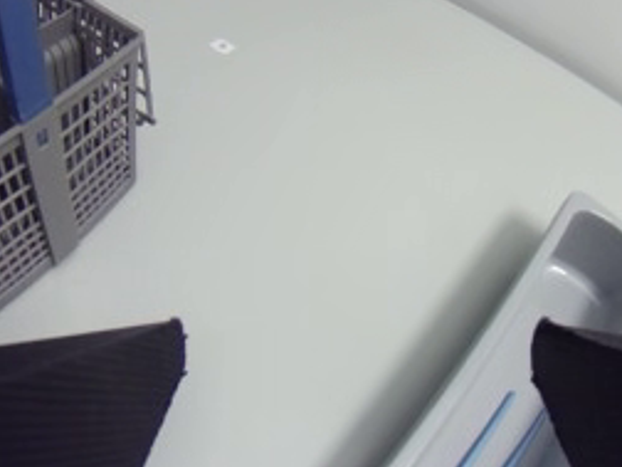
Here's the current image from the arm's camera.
Tell me the distance from the viewpoint to the organizer at pixel [588, 310]. I need it in centimetres. Round it.
Approx. 37cm

How far away from the viewer does the point at [188, 97] sit? I need it in centimetres. Round it.
Approx. 41cm

I need to know which of the point at [220, 97] and the point at [193, 270] is farther from the camera.
The point at [220, 97]

Checking: how far is the point at [257, 53] from my camera right now? I need it in centimetres. Round it.
Approx. 45cm

